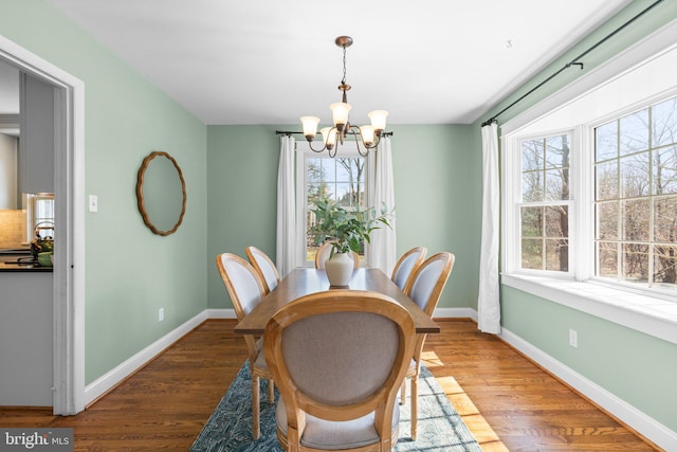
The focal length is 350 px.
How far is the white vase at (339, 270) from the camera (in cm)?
222.7
